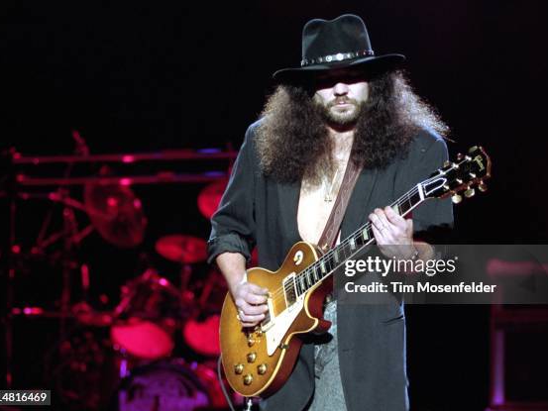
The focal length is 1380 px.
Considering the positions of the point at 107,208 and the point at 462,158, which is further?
the point at 107,208

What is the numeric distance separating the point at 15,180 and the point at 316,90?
807 centimetres

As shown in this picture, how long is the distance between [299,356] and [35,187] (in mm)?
10858

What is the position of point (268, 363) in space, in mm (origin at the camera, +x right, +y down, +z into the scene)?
(-22, 580, 5055)

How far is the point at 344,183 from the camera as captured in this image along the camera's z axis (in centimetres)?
523

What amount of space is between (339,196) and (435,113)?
496 cm

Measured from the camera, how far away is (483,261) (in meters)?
9.37

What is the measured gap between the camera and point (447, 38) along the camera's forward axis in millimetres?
10168

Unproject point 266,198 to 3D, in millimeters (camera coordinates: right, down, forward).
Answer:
(-32, -28, 5645)

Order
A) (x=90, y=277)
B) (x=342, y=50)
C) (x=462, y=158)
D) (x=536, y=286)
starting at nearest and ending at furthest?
1. (x=462, y=158)
2. (x=342, y=50)
3. (x=536, y=286)
4. (x=90, y=277)

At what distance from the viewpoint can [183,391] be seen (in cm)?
1144

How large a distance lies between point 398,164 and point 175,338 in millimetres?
9459

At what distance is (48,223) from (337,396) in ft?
31.8

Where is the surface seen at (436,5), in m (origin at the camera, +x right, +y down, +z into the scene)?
(1.19, -1.47, 10.13)

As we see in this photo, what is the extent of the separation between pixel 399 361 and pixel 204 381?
23.1ft

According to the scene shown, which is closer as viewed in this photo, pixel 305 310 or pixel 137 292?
pixel 305 310

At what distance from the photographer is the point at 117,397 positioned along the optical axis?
446 inches

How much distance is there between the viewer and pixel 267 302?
530cm

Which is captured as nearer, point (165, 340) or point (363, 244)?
point (363, 244)

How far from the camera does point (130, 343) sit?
13.0 m

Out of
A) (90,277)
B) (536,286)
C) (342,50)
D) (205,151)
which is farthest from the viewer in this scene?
(90,277)

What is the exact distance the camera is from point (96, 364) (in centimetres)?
1295

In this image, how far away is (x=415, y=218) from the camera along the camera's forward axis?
459 cm
